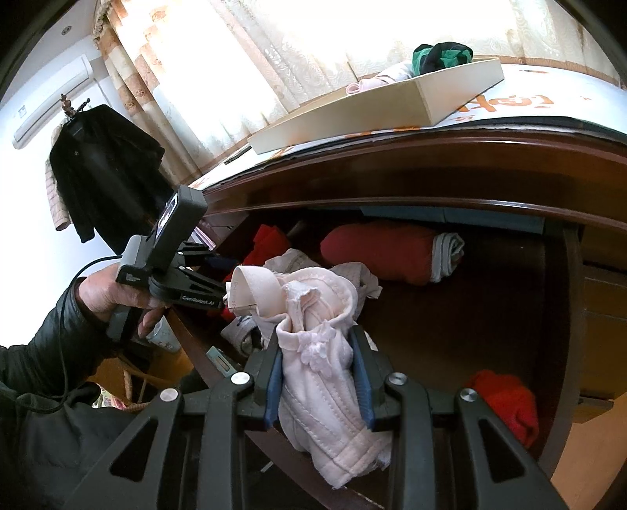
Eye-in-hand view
The camera sees the red cloth located at (397, 252) at a depth of 23 cm.
The red cloth located at (397, 252) has a width of 6 cm.
